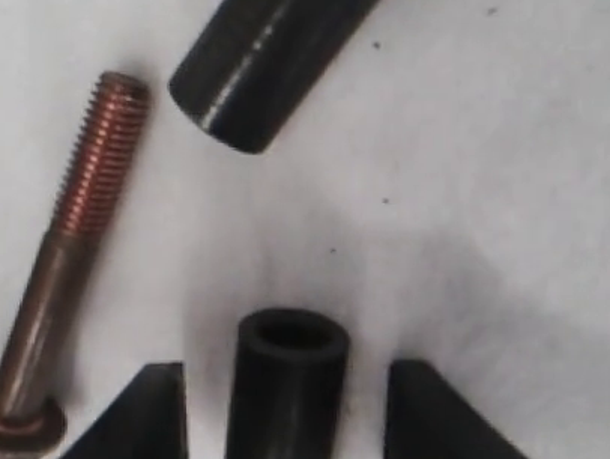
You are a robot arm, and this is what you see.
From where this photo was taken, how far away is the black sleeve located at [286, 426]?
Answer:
About 4.3 inches
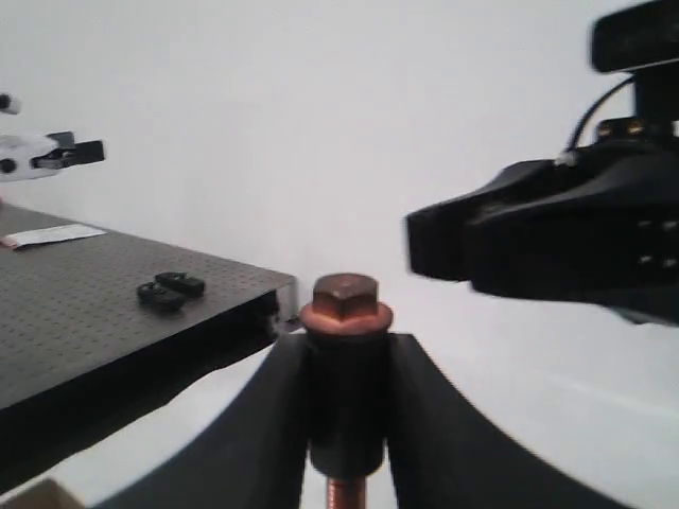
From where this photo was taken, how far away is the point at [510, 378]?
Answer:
About 29.3 inches
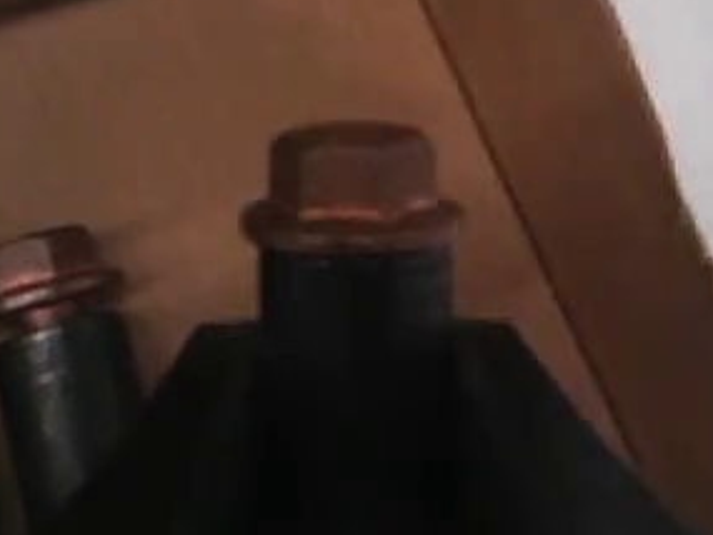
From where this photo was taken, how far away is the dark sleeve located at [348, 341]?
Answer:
About 4.2 inches
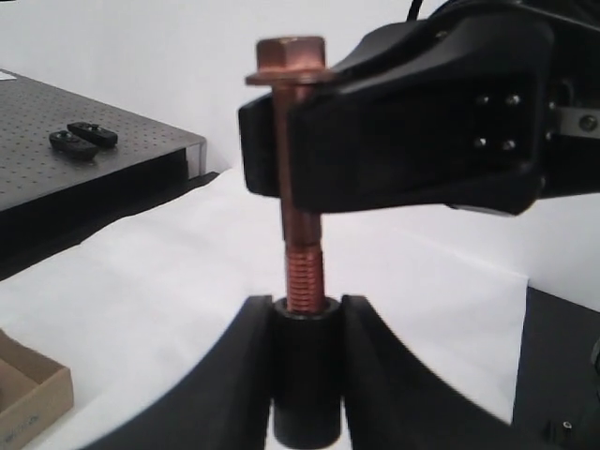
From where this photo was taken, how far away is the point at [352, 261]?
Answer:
About 28.0 inches
